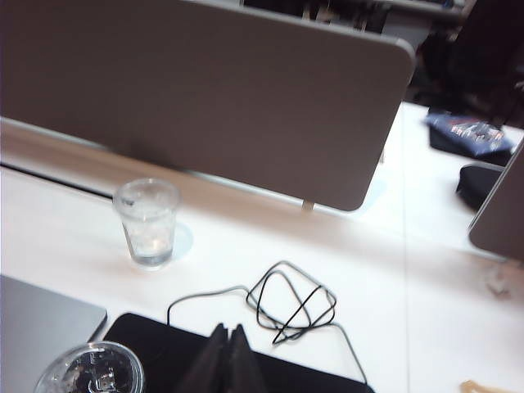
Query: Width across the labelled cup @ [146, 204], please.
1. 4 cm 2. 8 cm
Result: 2.
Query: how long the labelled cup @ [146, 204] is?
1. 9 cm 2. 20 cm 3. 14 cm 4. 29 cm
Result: 3.
